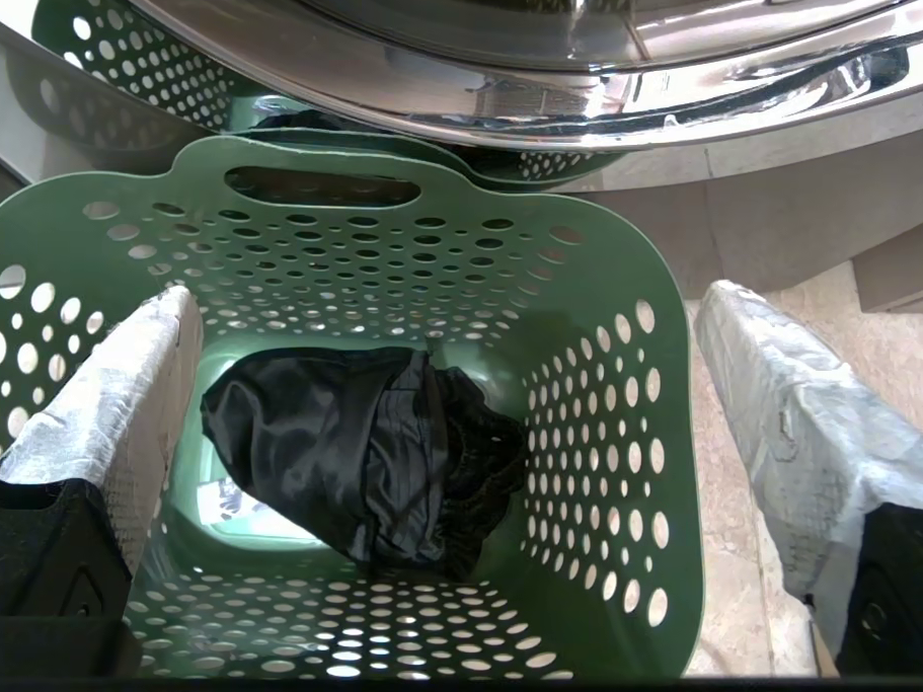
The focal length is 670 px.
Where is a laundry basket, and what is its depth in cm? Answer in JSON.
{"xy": [347, 249], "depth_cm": 43.3}
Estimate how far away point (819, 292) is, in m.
0.637
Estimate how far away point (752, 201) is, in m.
0.403
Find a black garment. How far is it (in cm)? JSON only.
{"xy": [351, 432], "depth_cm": 51.7}
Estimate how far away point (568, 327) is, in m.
0.466
